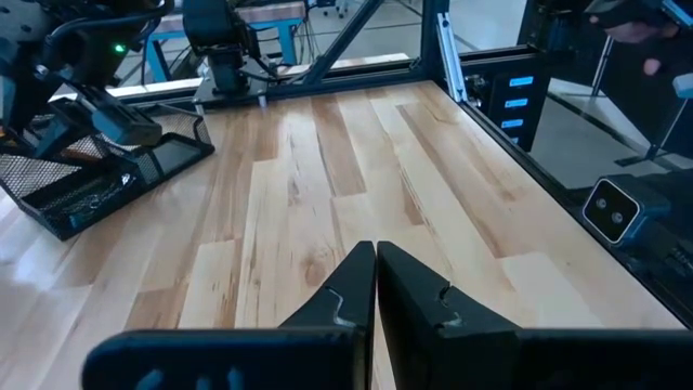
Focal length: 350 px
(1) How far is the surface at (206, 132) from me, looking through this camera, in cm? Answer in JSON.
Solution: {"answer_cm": 47.6}
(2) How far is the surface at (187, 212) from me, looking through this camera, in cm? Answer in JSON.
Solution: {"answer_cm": 38.8}
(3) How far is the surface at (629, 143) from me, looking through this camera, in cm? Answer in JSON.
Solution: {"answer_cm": 199.5}
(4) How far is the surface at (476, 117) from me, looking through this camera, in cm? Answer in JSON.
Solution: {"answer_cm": 52.2}
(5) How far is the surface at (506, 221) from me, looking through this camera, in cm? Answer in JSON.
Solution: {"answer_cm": 34.2}
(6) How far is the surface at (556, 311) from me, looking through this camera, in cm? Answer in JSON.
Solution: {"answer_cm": 26.3}
